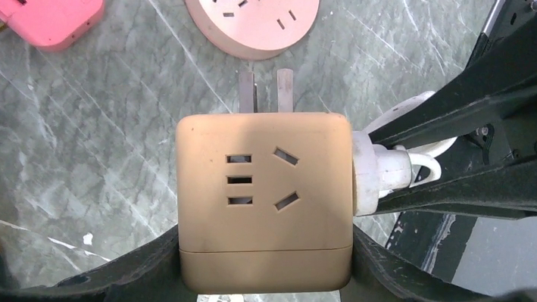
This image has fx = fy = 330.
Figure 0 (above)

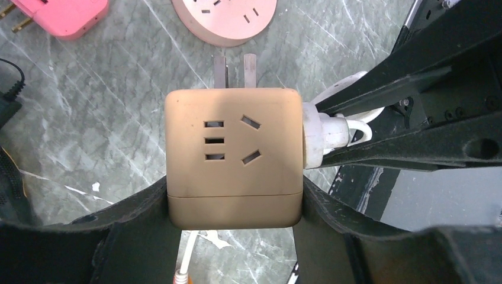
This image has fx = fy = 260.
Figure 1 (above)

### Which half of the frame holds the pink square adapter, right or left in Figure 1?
left

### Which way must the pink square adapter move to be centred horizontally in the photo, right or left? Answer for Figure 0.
right

